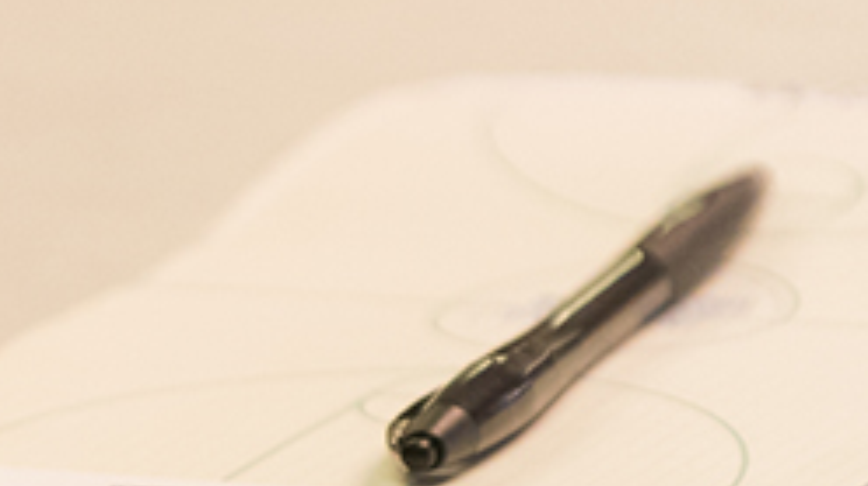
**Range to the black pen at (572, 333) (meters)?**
0.509

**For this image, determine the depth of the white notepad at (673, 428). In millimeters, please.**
489

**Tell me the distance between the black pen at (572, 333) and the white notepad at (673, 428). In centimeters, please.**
2.8

